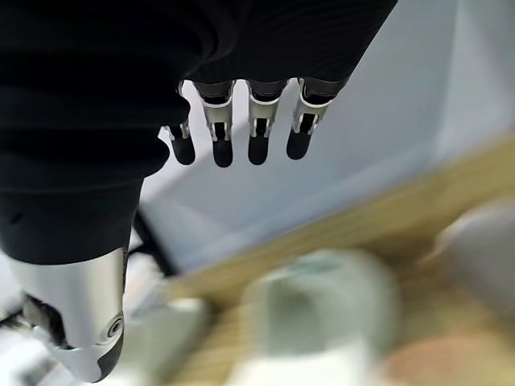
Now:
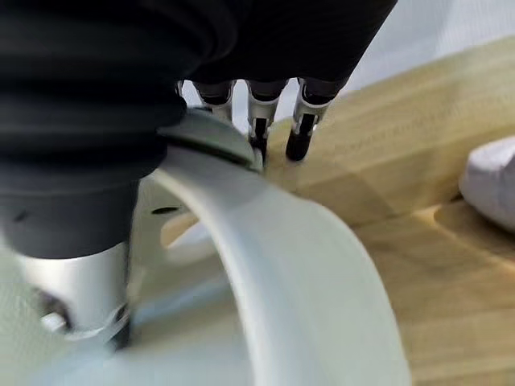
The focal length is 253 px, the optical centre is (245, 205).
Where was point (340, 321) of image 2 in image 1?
[373, 304]
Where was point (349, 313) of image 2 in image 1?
[377, 301]
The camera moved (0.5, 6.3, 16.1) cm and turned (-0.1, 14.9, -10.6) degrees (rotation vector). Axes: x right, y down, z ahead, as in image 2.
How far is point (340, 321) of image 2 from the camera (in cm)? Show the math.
In image 1: (373, 304)
Lens distortion: small
Corrected for the turn = (373, 304) rotated by (0.1, -14.9, 10.6) degrees = (281, 310)
Disparity in x = 281 - 340 = -59 px
Pixels from centre = 281 - 245 = 36 px
Depth = (focal length * move right - pixels from centre * move ahead) / disparity = (253 * 0.5 - 36 * 16.1) / (-59) = (126.5 - 579.6) / (-59) = -453.1 / (-59) = 7.7 cm
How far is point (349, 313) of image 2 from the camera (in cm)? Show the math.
In image 1: (377, 301)
Lens distortion: small
Corrected for the turn = (377, 301) rotated by (0.1, -14.9, 10.6) degrees = (285, 307)
Disparity in x = 285 - 349 = -64 px
Pixels from centre = 285 - 245 = 40 px
Depth = (focal length * move right - pixels from centre * move ahead) / disparity = (253 * 0.5 - 40 * 16.1) / (-64) = (126.5 - 644) / (-64) = -517.5 / (-64) = 8.1 cm
